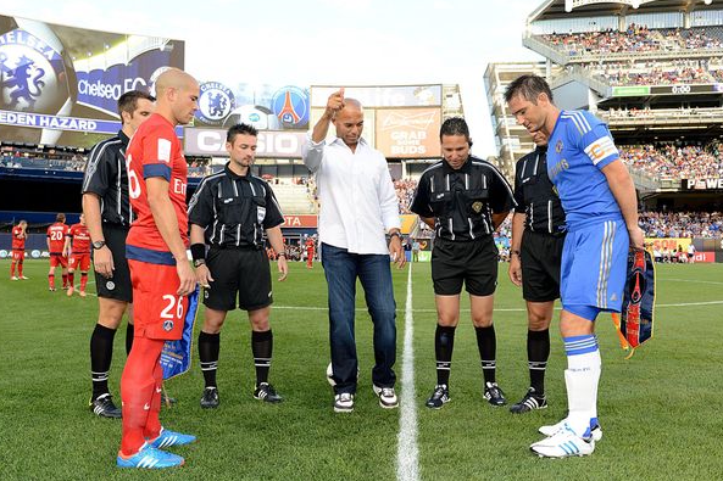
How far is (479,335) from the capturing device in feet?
17.0

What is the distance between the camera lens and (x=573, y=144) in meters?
3.90

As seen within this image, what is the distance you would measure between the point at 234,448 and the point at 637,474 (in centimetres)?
222

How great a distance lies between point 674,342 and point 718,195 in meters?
49.2

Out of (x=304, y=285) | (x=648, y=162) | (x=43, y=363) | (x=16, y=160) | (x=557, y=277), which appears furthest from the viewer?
(x=648, y=162)

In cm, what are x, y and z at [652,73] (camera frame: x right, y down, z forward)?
(2551, -1462, 5624)

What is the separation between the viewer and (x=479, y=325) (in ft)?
16.8

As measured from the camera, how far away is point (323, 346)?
25.6 ft

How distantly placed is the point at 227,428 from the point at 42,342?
15.7 ft

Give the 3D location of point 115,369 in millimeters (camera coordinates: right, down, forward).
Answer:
(-2376, 1247, 6199)

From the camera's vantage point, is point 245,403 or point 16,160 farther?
point 16,160

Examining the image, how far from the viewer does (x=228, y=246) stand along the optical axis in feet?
16.8

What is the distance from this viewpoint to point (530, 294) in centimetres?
491

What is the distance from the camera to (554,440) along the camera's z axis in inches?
147

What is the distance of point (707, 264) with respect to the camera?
3476 cm

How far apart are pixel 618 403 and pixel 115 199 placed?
4.14 meters

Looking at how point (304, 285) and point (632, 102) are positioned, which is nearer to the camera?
point (304, 285)

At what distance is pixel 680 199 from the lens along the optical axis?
5151 centimetres

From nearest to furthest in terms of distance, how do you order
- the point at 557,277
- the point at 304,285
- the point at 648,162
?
1. the point at 557,277
2. the point at 304,285
3. the point at 648,162

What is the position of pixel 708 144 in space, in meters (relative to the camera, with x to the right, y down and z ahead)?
(29.91, -8.29, 55.34)

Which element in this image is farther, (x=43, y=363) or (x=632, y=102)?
(x=632, y=102)

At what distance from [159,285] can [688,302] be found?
13120 mm

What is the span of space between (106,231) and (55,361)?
2612 mm
